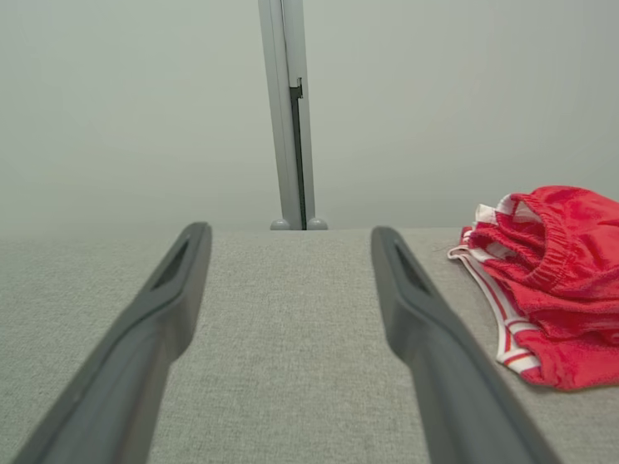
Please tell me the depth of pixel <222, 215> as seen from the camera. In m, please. Roughly 0.772 m.
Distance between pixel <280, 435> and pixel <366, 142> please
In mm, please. approx 534 mm
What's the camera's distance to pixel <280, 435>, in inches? Looks like 9.1 in.
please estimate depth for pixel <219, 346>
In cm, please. Depth: 29.2 cm.
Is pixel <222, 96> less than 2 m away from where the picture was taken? Yes
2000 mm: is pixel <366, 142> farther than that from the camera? No
